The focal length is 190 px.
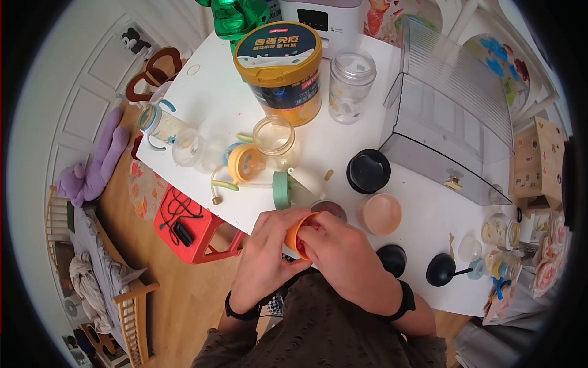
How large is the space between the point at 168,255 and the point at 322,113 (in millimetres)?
1442

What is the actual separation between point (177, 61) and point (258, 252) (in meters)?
1.25

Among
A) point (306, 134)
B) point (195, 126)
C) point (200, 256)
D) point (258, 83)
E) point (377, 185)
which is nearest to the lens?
point (258, 83)

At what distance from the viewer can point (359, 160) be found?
33.0cm

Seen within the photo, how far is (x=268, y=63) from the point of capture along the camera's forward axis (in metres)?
0.20

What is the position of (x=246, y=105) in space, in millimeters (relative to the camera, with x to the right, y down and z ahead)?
(-102, -176, 388)

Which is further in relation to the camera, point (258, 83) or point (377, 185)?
point (377, 185)

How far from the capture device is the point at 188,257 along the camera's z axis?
64.1cm

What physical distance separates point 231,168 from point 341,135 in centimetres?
21.5

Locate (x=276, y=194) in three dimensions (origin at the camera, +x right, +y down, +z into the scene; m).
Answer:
(-0.023, 0.016, 0.288)

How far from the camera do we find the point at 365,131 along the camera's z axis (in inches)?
13.68

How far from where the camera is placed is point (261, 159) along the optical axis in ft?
1.05

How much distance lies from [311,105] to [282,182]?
0.492 feet

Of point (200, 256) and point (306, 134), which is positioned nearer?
point (306, 134)

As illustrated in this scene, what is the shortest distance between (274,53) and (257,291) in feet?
1.04

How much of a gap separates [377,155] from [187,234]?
0.69 m

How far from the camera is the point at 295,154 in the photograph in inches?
14.13

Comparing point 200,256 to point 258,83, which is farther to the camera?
point 200,256

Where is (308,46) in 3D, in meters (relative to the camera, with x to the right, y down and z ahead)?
(0.022, -0.184, 0.201)

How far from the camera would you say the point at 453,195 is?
0.29 metres

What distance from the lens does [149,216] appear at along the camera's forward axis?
3.999ft

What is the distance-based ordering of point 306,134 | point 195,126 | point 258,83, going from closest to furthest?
point 258,83, point 306,134, point 195,126

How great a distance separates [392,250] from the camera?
0.991ft
